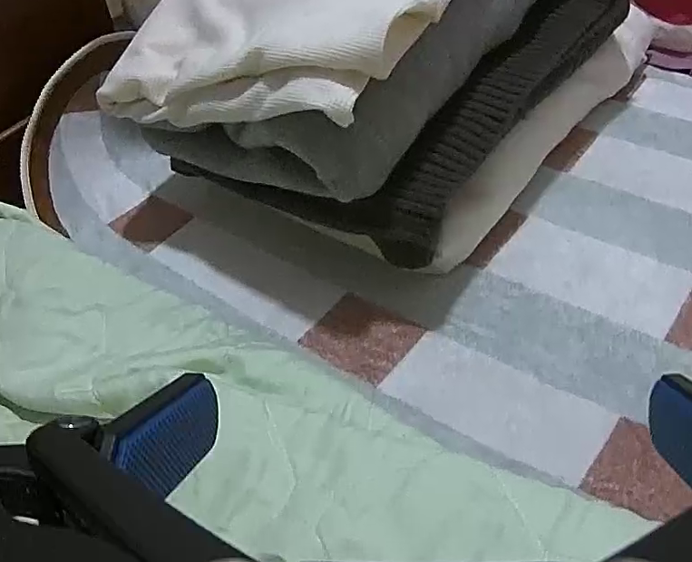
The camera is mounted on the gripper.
### please estimate depth for the spot at x=293, y=29
In millimetres, please.
411 mm

### what's the real distance the spot at x=293, y=29 to the spot at x=293, y=445
In millimetres, please.
252 mm

### How far does the spot at x=232, y=43 lie from the point of view of this shot, in millimetres?
438 mm

### Give me the depth of the spot at x=121, y=200. In millimetres, please.
612 mm

### Depth reading at the spot at x=254, y=363, in millimetres?
409 mm

### Tell me the distance between the spot at x=232, y=43 and the spot at x=254, y=363. In millimetres, please.
212 mm

